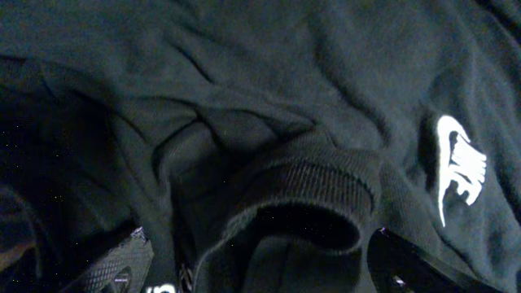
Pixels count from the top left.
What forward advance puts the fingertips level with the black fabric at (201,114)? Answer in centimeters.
4
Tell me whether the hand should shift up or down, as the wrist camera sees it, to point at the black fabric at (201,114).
up
